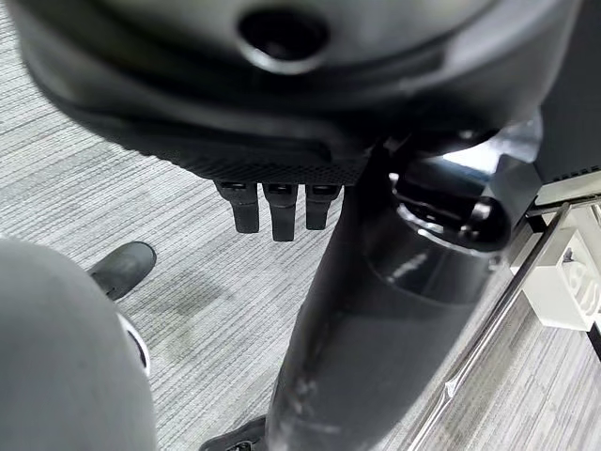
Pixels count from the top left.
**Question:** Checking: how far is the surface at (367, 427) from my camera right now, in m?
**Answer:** approx. 0.089 m

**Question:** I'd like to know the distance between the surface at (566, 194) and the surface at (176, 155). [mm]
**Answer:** approx. 1140 mm

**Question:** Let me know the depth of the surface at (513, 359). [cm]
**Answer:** approx. 96.8 cm

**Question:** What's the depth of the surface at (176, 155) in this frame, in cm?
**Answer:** approx. 6.7 cm

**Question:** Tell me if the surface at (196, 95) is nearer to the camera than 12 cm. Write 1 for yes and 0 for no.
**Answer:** 1

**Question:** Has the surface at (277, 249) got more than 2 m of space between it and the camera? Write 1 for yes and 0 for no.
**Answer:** 0

